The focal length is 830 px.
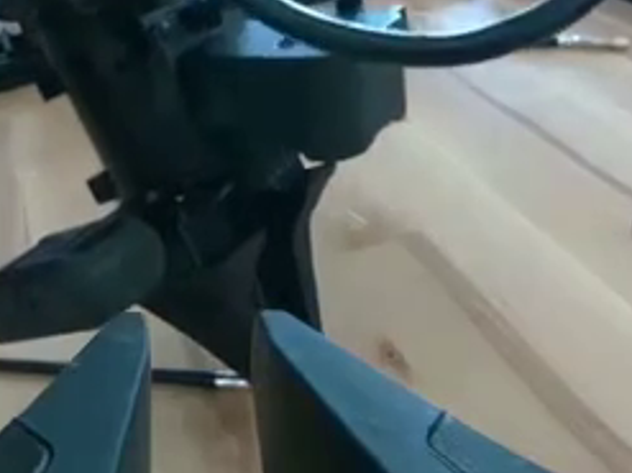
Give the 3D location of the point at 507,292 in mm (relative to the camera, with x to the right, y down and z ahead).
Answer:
(74, 22, 362)

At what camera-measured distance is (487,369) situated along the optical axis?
12.91 inches

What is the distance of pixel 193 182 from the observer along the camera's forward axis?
10.43 inches

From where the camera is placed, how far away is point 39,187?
1.521 ft

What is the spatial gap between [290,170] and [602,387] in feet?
0.435

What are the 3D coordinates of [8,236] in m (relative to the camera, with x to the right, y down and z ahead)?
(-0.163, 0.000, 0.426)

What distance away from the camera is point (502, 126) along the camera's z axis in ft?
1.537

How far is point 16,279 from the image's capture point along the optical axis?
229mm

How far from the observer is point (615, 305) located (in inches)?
13.85

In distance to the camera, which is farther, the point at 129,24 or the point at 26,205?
the point at 26,205

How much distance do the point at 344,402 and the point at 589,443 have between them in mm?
239

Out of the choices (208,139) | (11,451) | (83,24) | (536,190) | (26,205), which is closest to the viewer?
(11,451)

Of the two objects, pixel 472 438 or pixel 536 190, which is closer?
pixel 472 438

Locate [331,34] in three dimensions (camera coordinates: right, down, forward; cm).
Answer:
(0.3, -4.7, 19.7)

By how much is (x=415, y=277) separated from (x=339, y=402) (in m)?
0.294

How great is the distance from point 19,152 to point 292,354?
17.81 inches

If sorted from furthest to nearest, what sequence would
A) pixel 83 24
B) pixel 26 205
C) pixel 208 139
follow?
1. pixel 26 205
2. pixel 208 139
3. pixel 83 24

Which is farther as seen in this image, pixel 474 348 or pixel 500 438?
pixel 474 348

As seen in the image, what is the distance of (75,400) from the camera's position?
0.076m

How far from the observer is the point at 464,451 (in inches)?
2.93

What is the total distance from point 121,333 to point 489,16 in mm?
530

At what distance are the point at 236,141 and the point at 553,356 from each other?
147 millimetres

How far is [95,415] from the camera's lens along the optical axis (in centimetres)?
7.4
